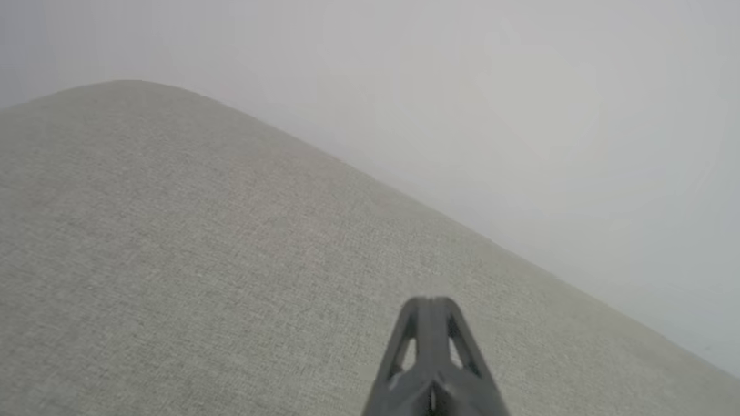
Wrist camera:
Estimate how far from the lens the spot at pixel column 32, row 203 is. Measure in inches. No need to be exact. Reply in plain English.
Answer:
In this image, the depth of the spot at pixel column 32, row 203 is roughly 10 in.
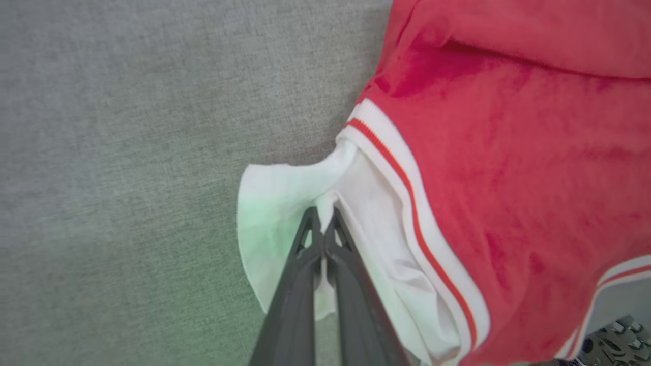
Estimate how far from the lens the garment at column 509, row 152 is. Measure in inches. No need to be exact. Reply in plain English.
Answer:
In this image, the depth of the garment at column 509, row 152 is roughly 5 in.
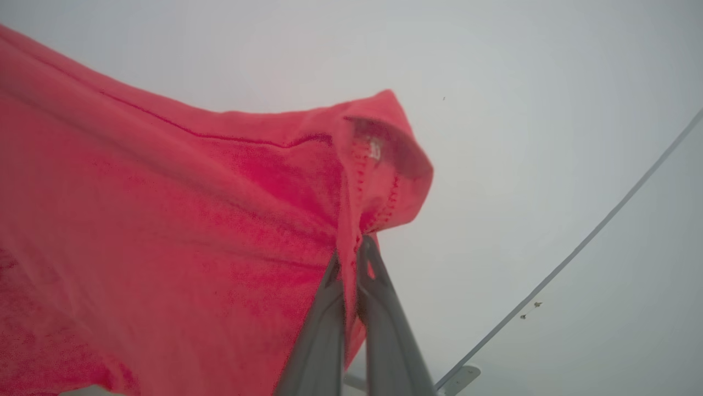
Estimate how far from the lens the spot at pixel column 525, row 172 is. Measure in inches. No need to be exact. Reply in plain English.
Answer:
In this image, the depth of the spot at pixel column 525, row 172 is roughly 13 in.
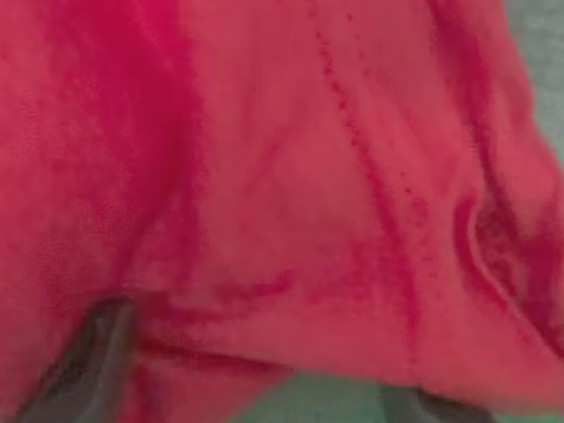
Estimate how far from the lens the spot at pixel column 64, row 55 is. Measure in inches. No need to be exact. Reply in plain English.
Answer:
In this image, the depth of the spot at pixel column 64, row 55 is roughly 4 in.
